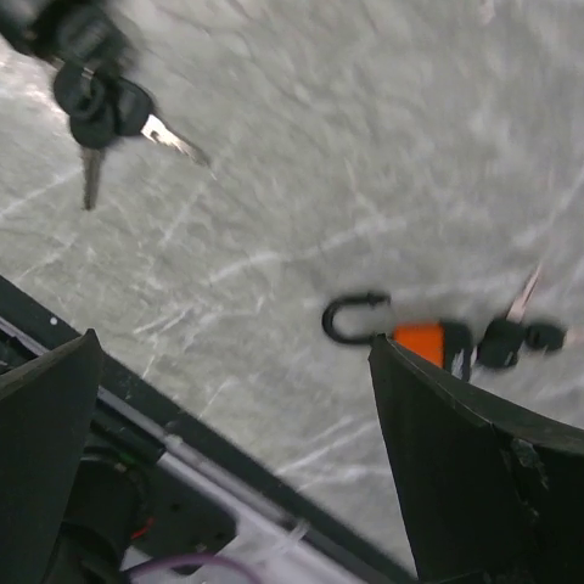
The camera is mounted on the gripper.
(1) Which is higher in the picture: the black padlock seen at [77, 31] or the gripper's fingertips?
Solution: the black padlock seen at [77, 31]
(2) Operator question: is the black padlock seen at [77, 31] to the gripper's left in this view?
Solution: yes
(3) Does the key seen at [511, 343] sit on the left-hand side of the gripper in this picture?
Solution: no
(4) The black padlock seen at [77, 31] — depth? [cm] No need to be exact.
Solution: 22cm
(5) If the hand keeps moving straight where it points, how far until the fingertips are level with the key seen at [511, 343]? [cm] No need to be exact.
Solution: 7cm
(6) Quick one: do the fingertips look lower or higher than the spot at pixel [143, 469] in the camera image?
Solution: higher
